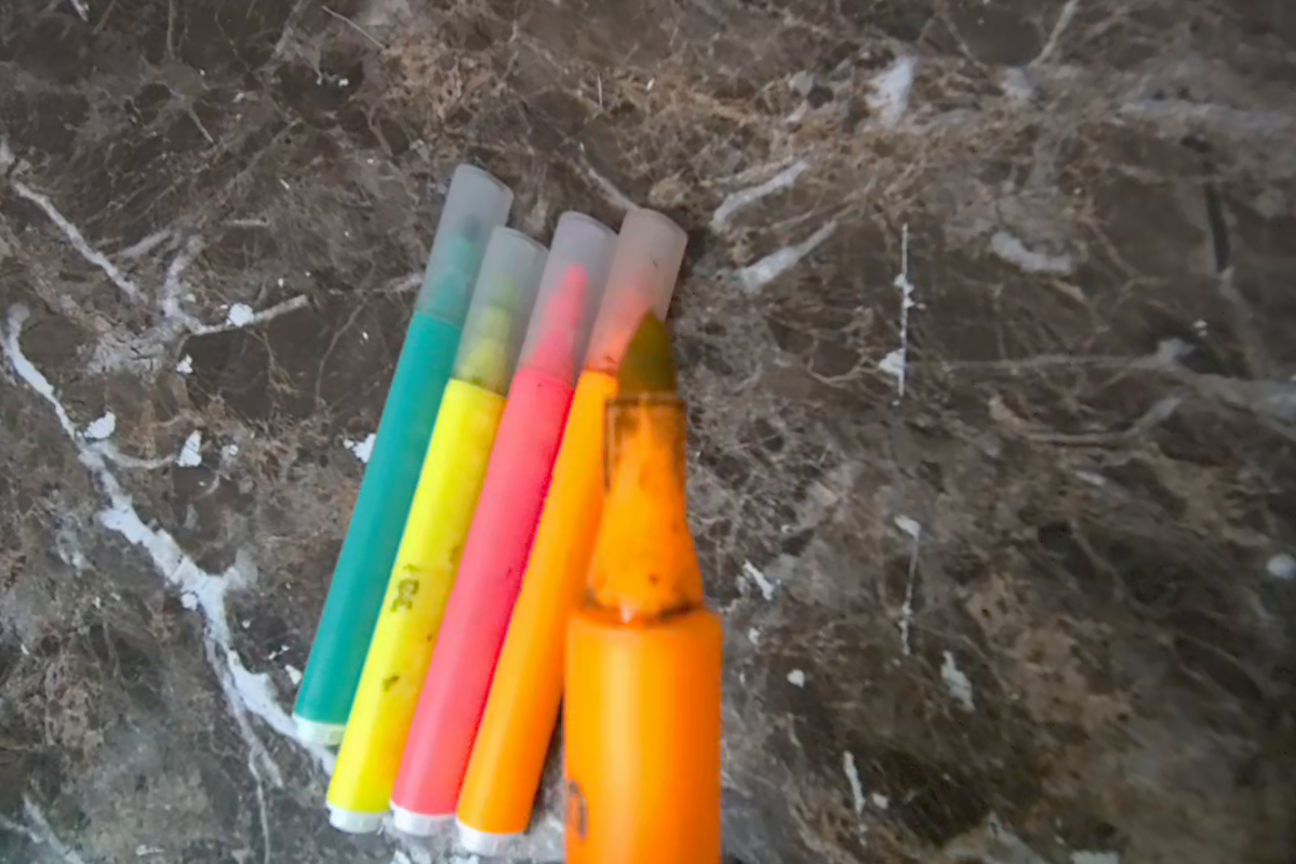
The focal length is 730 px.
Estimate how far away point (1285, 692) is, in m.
0.12
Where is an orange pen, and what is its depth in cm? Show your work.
Position in the image: (646, 632)
Opposite edges: (565, 728), (719, 730)
Apparent size = sqrt((719 - 565)**2 + (730 - 728)**2) = 154 px
Actual size ~ 1.7 cm
Depth = focal length * actual size / apparent size = 730 * 1.7 / 154 = 8.1 cm
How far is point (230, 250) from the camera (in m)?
0.22
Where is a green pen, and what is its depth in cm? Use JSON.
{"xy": [481, 199], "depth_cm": 18.0}
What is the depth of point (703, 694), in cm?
8.1
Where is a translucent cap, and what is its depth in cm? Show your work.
Position in the image: (509, 275)
Opposite edges: (477, 384), (521, 233)
Apparent size = sqrt((521 - 477)**2 + (384 - 233)**2) = 157 px
Actual size ~ 3.5 cm
Depth = focal length * actual size / apparent size = 730 * 3.5 / 157 = 16.3 cm
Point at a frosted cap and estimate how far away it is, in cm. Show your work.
Position in the image: (654, 239)
Opposite edges: (617, 368), (659, 213)
Apparent size = sqrt((659 - 617)**2 + (368 - 213)**2) = 161 px
Actual size ~ 3.4 cm
Depth = focal length * actual size / apparent size = 730 * 3.4 / 161 = 15.4 cm
